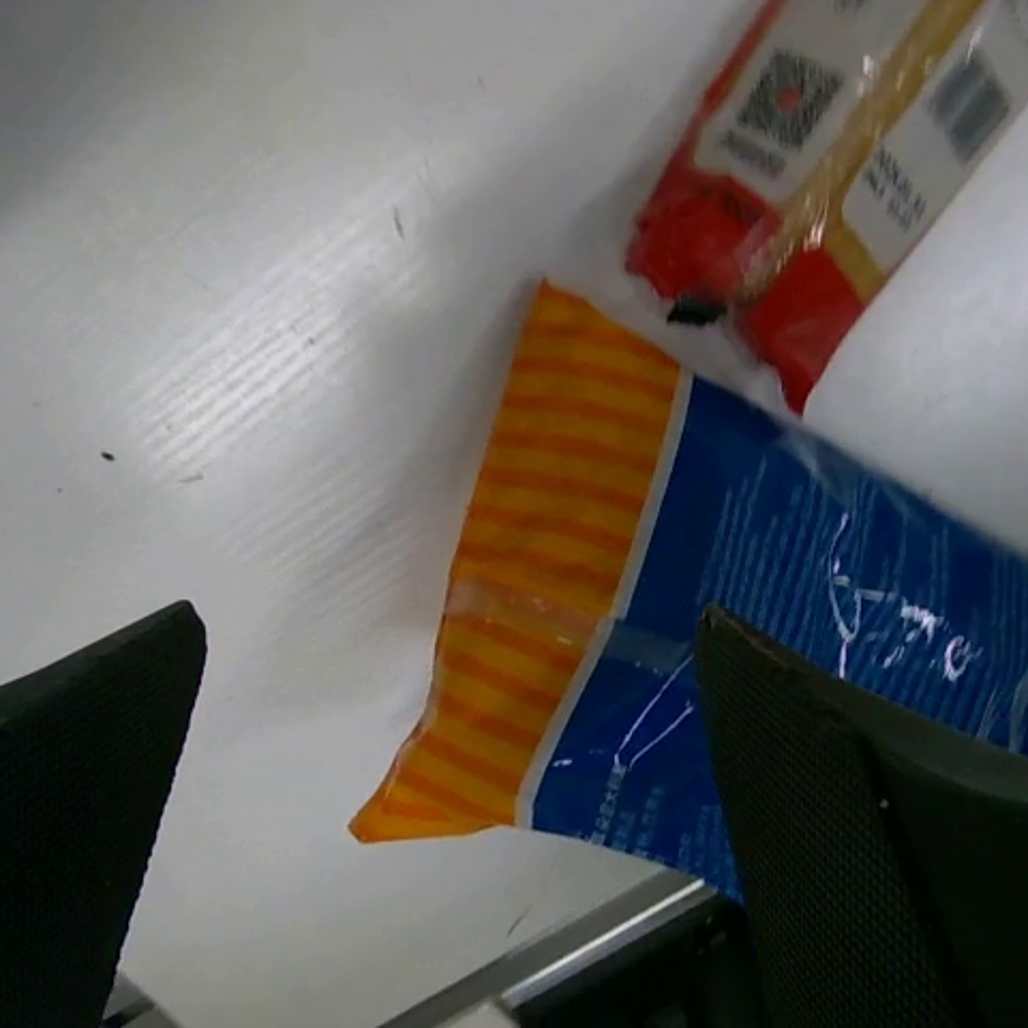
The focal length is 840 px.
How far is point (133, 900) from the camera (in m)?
0.119
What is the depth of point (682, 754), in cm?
23.1
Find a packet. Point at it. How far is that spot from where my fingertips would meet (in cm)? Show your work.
Where the fingertips would meet: at (443, 616), depth ~ 14.9 cm
Packet: at (851, 112), depth ~ 23.8 cm
Forward = object depth - fingertip depth = 23.8 - 14.9 = 8.9 cm
Right of the fingertips ~ 11.3 cm
Down from the fingertips ~ -13.4 cm
Straight-line distance = sqrt(forward**2 + right**2 + down**2) = sqrt(8.9**2 + 11.3**2 + (-13.4)**2) = 19.7 cm
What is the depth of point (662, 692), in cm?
23.4
